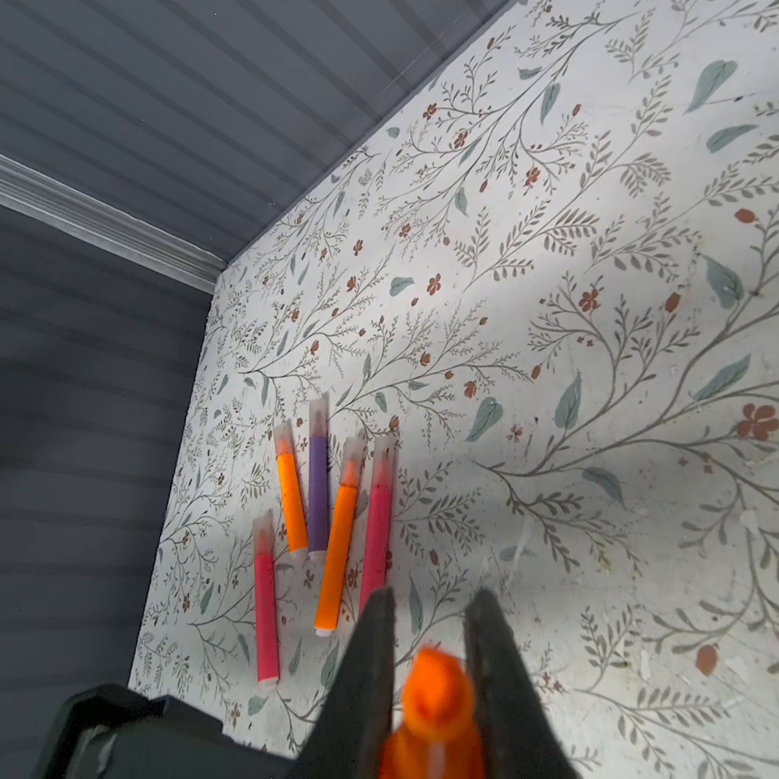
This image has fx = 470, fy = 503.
After mirroring the image left-to-right, on which side of the gripper, left or right, would the pink-red pen at 265,576 sit?

right

Moving sideways, through which edge could the pink-red pen at 265,576 leave the frame after the shorter trip: left or right?

left

